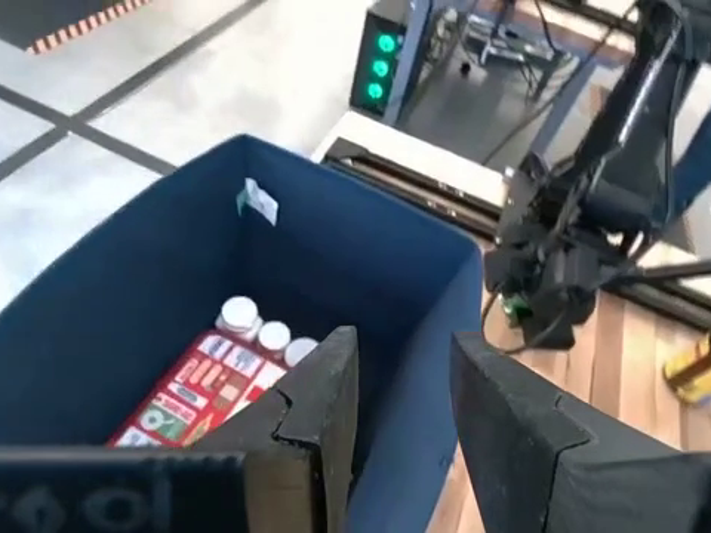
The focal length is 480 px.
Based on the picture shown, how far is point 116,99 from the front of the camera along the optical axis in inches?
88.16

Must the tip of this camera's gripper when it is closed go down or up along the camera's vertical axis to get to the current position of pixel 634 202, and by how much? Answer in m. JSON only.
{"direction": "up", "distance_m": 0.087}

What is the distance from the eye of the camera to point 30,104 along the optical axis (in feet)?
6.90

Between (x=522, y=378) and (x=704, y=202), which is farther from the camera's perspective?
(x=704, y=202)

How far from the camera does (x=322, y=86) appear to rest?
260.1cm

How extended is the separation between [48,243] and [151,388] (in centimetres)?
145.4

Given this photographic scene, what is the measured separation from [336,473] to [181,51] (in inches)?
115.30

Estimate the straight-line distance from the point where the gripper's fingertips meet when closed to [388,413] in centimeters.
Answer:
38.6

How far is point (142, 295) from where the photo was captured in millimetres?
437

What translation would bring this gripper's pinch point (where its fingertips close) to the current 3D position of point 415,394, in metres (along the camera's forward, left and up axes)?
(0.312, -0.040, -0.093)

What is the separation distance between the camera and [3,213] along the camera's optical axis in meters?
1.69

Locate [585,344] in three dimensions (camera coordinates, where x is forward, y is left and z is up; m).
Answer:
(0.721, -0.352, -0.119)

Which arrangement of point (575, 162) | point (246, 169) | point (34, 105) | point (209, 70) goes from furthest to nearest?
point (209, 70)
point (34, 105)
point (575, 162)
point (246, 169)

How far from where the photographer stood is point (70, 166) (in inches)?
74.85

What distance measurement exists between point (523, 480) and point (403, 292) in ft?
1.48

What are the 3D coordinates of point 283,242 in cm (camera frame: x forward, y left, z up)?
(53.3, 7.9, 2.7)

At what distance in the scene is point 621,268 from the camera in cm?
51.2

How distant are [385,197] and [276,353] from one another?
21.3cm

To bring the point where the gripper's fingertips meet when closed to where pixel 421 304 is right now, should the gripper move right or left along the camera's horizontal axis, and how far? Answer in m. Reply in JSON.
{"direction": "right", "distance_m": 0.058}

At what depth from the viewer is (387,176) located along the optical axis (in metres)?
0.85

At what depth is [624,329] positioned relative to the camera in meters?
0.75

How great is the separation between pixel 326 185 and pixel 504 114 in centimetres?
226.8

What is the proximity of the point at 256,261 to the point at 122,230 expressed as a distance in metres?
0.19

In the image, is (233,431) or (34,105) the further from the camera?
(34,105)

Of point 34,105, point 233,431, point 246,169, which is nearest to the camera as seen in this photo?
point 233,431

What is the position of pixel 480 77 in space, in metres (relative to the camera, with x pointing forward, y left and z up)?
(2.615, -0.686, 1.034)

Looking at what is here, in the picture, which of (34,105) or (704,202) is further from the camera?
(704,202)
